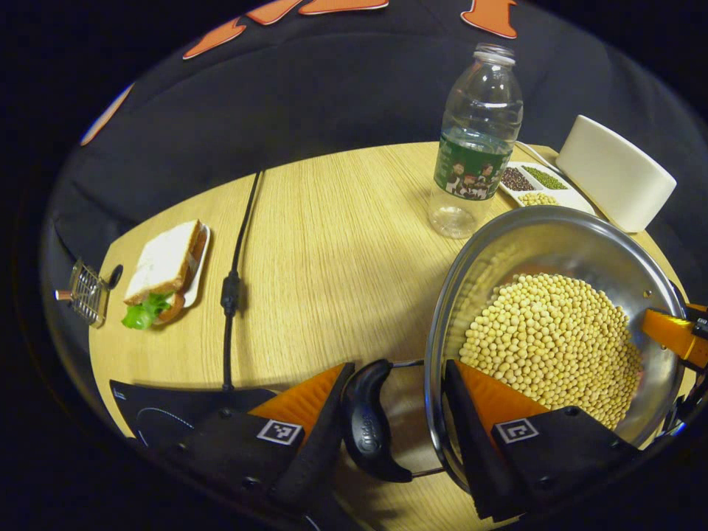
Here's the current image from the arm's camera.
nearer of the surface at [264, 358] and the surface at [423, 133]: The surface at [264, 358].
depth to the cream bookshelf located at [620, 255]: Not in view.
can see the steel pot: Yes.
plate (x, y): [202, 264]
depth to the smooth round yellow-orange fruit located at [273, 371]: Can't see any smooth round yellow-orange fruit.
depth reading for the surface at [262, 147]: 369 millimeters.
